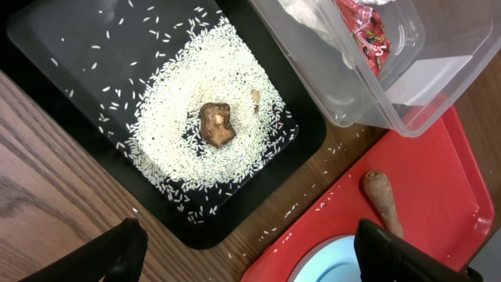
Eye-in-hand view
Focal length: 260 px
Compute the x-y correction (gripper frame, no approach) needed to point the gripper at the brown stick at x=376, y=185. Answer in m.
Right by 0.160 metres / down by 0.118 metres.

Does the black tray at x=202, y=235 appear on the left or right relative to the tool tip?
Left.

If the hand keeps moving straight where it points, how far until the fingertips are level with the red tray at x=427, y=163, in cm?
About 26.3 centimetres.

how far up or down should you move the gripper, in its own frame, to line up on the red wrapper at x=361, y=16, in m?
Up by 0.074 metres.

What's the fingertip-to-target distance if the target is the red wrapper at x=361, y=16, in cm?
About 27.8 centimetres.

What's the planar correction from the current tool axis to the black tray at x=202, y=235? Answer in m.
Left by 0.049 metres / down by 0.129 metres.

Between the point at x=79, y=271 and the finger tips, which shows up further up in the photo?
The finger tips.

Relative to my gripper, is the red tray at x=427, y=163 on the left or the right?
Right.

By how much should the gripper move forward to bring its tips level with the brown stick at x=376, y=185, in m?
About 0.193 metres.

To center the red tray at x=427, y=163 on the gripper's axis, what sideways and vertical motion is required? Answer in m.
Right by 0.271 metres / down by 0.128 metres.

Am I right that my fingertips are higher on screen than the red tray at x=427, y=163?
No.

